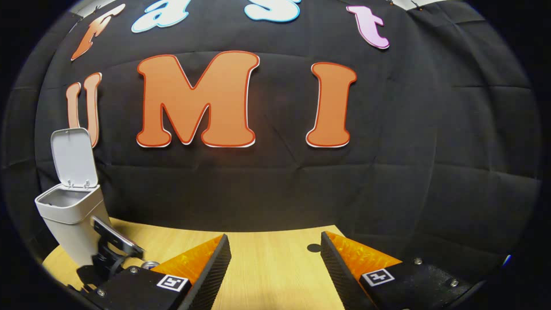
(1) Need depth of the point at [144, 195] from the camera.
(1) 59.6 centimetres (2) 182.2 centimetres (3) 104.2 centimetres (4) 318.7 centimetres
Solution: (1) 59.6 centimetres
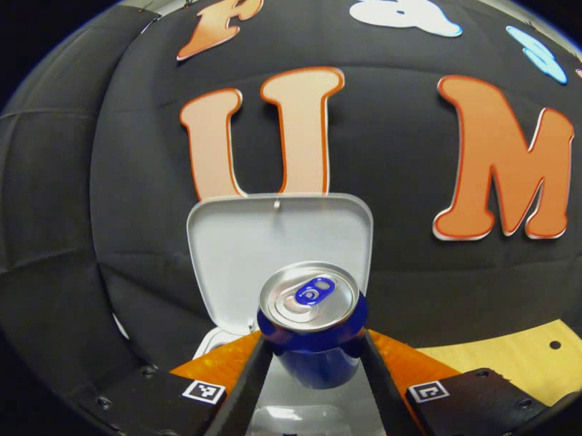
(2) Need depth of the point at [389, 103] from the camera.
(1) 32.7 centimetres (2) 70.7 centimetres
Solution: (1) 32.7 centimetres
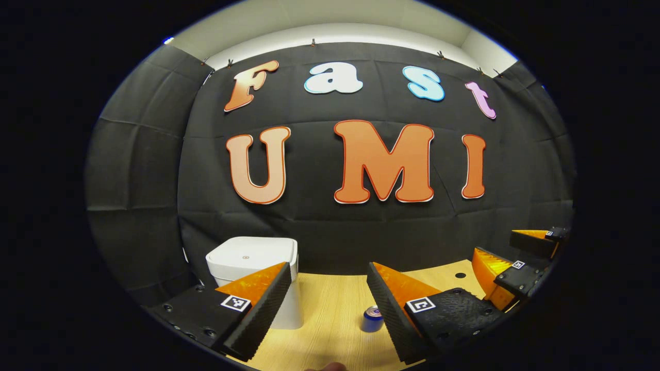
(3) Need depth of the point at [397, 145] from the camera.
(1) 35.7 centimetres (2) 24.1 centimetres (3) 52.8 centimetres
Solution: (3) 52.8 centimetres
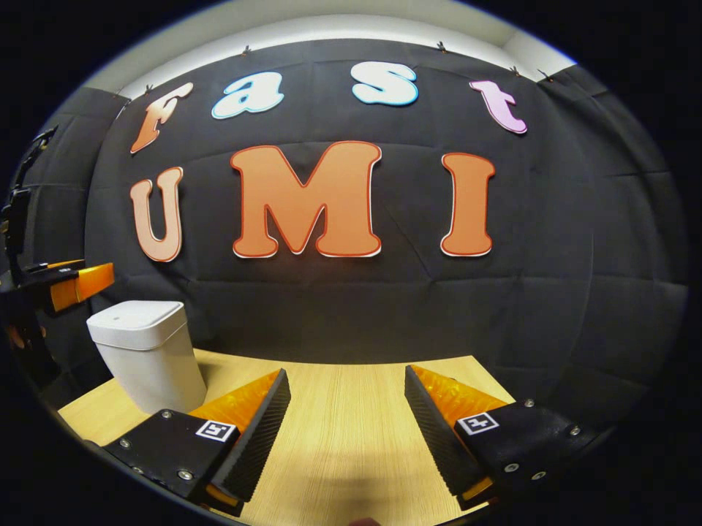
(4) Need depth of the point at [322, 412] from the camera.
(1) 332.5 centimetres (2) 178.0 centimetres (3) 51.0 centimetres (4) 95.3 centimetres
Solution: (3) 51.0 centimetres
